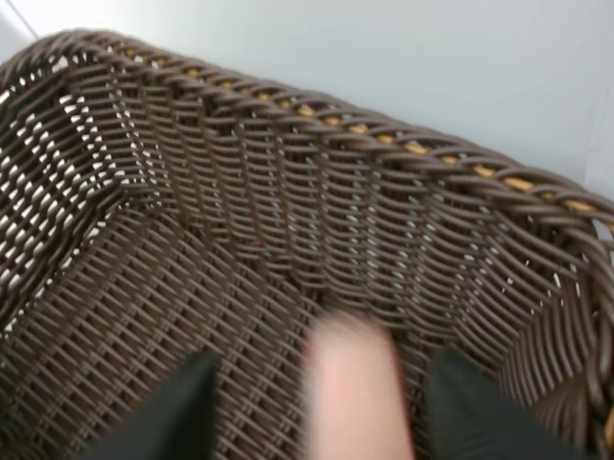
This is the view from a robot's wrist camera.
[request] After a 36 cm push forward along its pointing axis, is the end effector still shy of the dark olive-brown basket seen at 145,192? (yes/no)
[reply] no
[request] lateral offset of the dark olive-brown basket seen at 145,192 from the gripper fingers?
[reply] left 9 cm
